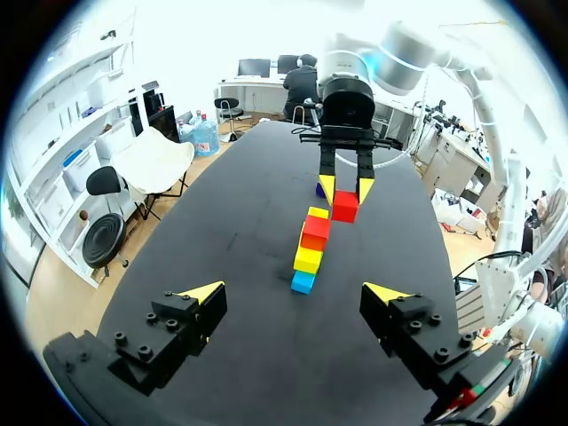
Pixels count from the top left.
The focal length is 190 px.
Query: What's the camera's distance to the red cube at (346, 201)? Round it.
Result: 0.23 m.
Query: width check, the red cube at (346, 201) vs 0.07 m: is it wider
Return a boolean.
Result: False
Query: So how far is the red cube at (346, 201) from the blue cube at (303, 281)? Round it.
Result: 0.13 m.
Query: Can you tell how far the blue cube at (303, 281) is from the camera? Round it.
Result: 0.26 m.
